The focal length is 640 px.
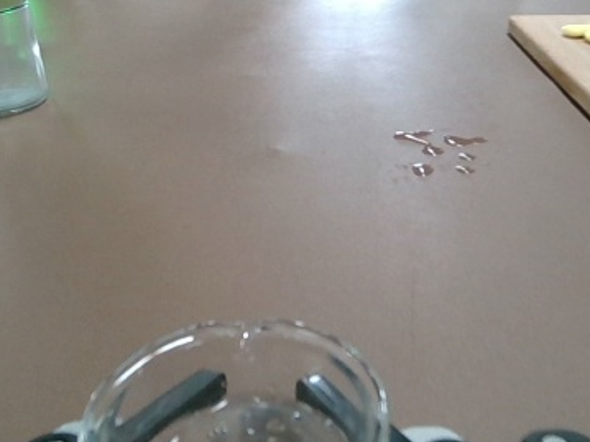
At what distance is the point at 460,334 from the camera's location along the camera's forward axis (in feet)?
0.912

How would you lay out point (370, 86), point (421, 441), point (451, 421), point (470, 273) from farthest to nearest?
1. point (370, 86)
2. point (470, 273)
3. point (451, 421)
4. point (421, 441)

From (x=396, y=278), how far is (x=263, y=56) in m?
0.372

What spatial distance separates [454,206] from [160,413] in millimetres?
269

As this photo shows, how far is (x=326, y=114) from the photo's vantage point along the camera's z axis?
492mm

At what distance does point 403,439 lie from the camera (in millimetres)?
122

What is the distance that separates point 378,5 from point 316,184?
0.476 meters

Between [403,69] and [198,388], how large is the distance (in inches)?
18.99

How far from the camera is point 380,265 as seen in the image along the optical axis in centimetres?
32.3

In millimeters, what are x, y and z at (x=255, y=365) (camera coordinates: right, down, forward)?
(-9, 32, 144)

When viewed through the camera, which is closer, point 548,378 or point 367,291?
point 548,378

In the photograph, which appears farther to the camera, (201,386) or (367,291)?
(367,291)

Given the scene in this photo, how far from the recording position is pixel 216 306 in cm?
30.1

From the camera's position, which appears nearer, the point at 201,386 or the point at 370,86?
the point at 201,386

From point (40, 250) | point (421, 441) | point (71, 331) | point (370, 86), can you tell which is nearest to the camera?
point (421, 441)

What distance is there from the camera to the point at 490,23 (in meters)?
0.695

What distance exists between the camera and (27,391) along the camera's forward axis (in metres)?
0.261

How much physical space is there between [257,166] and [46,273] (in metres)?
0.149

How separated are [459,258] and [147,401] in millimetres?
224

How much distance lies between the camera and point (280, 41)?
0.666 meters

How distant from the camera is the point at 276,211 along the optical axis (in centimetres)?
37.1

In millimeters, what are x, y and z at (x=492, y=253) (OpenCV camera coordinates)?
(101, 17, 327)

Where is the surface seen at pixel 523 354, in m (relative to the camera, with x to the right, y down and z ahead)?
(0.095, 0.055, 0.267)
